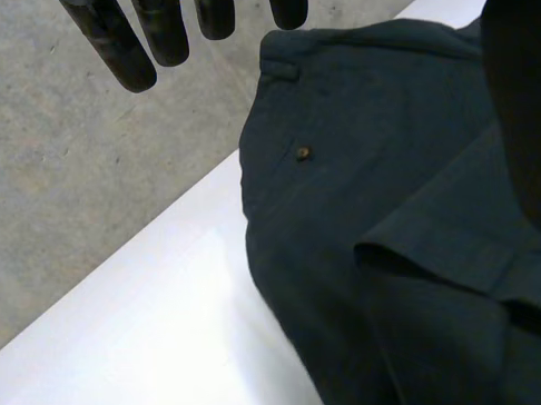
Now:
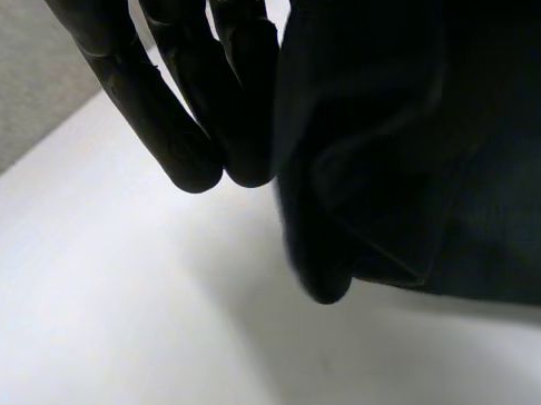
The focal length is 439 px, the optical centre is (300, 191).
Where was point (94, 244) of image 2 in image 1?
[226, 286]
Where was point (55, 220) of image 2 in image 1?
[192, 266]
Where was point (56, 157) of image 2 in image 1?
[189, 214]
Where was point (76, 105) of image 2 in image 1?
[203, 172]
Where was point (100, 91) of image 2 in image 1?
[223, 161]
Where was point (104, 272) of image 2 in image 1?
[236, 309]
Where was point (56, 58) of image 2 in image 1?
[192, 135]
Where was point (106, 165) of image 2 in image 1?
[232, 222]
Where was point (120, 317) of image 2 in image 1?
[252, 346]
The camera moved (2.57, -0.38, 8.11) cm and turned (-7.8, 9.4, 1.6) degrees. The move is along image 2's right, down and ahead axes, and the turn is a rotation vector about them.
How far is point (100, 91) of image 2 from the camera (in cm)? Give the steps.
Match in image 1: (223, 161)
Lens distortion: small
With the camera's turn undone = (223, 161) rotated by (7.8, -9.4, -1.6) degrees = (142, 101)
Disparity in x = 142 - 100 = 42 px
Pixels from centre = 142 - 300 = -158 px
Depth = (focal length · move right - pixels from centre · move ahead) / disparity = (439 · 2.57 - (-158) · 8.11) / 42 = (1128.23 - (-1281.38)) / 42 = 2409.61 / 42 = 57.4 cm
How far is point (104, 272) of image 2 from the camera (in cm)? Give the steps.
Match in image 1: (236, 309)
Lens distortion: small
With the camera's turn undone = (236, 309) rotated by (7.8, -9.4, -1.6) degrees = (165, 253)
Disparity in x = 165 - 104 = 61 px
Pixels from centre = 165 - 300 = -135 px
Depth = (focal length · move right - pixels from centre · move ahead) / disparity = (439 · 2.57 - (-135) · 8.11) / 61 = (1128.23 - (-1094.85)) / 61 = 2223.08 / 61 = 36.4 cm
